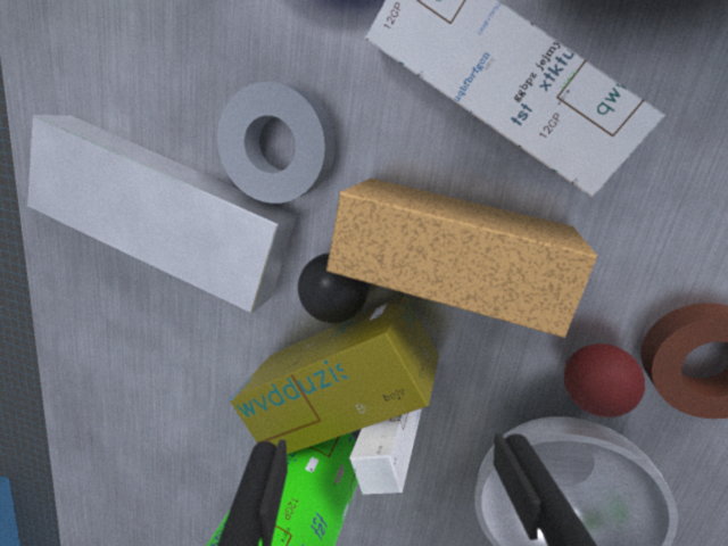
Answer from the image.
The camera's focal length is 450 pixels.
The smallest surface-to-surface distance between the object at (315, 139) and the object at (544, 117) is 2 in.
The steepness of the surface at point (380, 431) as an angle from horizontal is 90°.
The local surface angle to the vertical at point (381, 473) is 90°.
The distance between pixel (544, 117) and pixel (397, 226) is 3 in.
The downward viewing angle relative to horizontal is 67°.
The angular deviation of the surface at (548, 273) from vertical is 90°.
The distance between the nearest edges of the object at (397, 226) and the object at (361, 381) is 1 in.
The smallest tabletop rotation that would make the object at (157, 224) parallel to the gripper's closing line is 21°.
